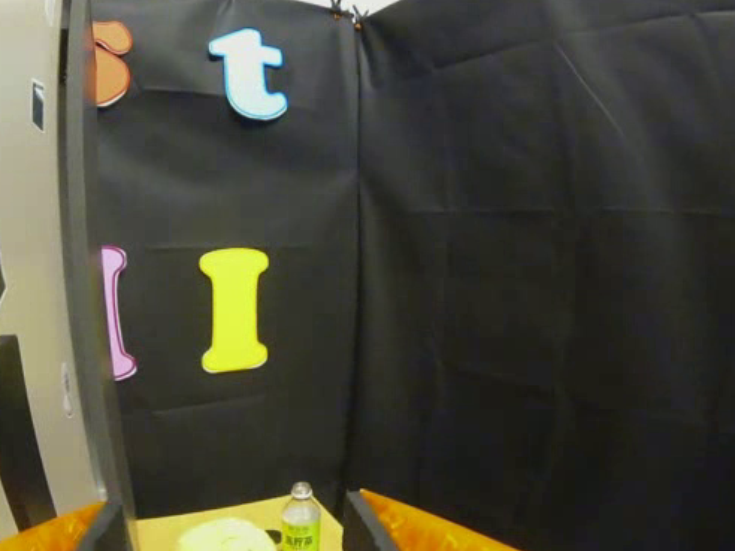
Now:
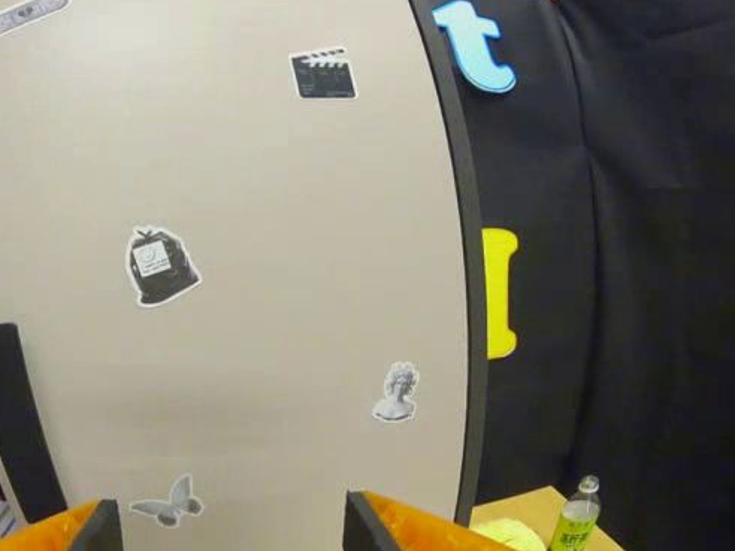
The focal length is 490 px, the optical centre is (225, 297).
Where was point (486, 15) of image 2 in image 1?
[273, 44]
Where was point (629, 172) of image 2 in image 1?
[396, 197]
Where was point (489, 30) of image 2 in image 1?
[271, 59]
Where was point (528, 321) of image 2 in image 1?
[280, 336]
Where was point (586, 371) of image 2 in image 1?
[343, 383]
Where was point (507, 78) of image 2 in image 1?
[277, 105]
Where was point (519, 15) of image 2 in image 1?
[313, 43]
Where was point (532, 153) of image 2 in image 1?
[297, 177]
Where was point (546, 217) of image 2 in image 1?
[304, 238]
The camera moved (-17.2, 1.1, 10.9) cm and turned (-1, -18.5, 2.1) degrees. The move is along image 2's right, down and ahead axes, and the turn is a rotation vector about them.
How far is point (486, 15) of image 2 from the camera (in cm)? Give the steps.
In image 1: (273, 44)
Lens distortion: too large to triangulate
Depth by eye ≈ 76.3 cm
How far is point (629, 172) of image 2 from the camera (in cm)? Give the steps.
In image 1: (396, 197)
Lens distortion: too large to triangulate
Depth by eye ≈ 71.8 cm
